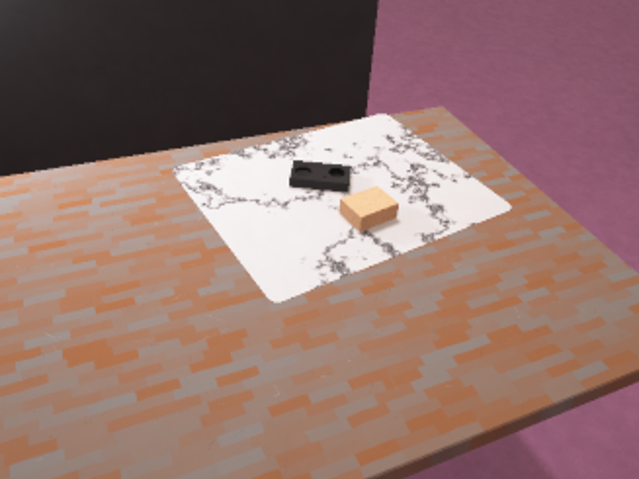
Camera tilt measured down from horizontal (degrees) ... 40
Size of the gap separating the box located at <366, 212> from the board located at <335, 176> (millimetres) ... 38
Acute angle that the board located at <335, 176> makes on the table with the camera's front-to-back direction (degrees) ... 87
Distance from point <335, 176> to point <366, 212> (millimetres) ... 134
